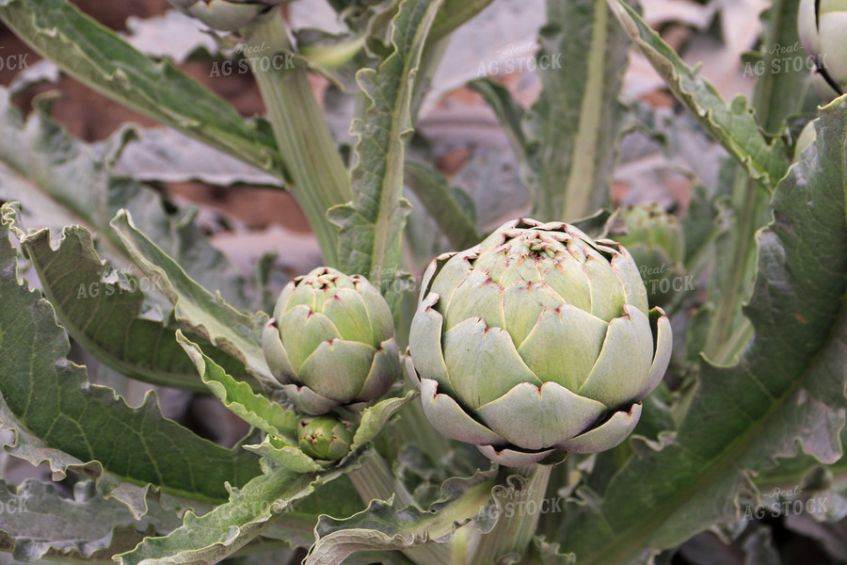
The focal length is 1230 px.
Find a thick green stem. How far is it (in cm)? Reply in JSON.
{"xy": [299, 132], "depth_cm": 59.2}
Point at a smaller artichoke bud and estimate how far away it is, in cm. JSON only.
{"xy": [331, 342], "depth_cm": 46.7}
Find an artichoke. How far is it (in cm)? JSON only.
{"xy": [536, 344], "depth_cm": 43.2}
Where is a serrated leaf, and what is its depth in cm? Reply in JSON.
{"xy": [199, 304], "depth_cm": 51.7}
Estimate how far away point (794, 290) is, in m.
0.511
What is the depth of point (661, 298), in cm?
63.8
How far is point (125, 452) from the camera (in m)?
0.522
